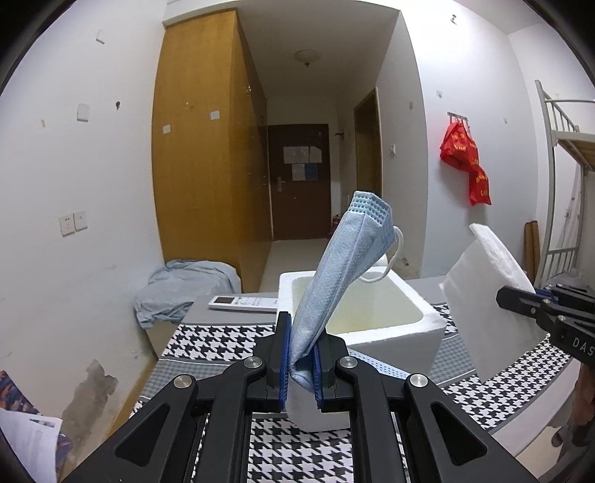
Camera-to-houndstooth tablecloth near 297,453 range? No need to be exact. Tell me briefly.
21 centimetres.
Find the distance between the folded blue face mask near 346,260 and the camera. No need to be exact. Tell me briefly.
10 centimetres, roughly.
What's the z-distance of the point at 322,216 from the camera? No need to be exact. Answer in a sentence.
The depth is 399 centimetres.
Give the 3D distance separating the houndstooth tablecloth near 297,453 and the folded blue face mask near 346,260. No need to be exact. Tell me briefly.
~27 centimetres
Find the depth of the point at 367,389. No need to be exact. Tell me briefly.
Roughly 6 centimetres from the viewpoint.
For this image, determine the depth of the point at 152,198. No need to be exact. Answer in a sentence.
The point at 152,198 sits about 130 centimetres away.
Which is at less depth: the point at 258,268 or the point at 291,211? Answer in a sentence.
The nearer one is the point at 258,268.
